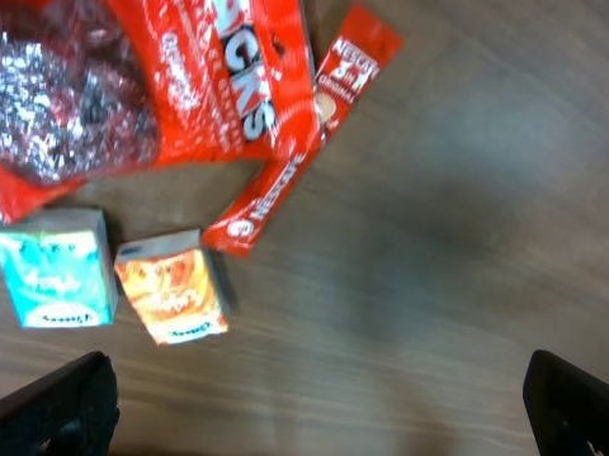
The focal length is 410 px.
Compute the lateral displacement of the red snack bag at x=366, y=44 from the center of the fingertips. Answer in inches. Probably 0.9 inches right.
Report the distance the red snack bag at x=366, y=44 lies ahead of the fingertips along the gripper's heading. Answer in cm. Roughly 15.5 centimeters.
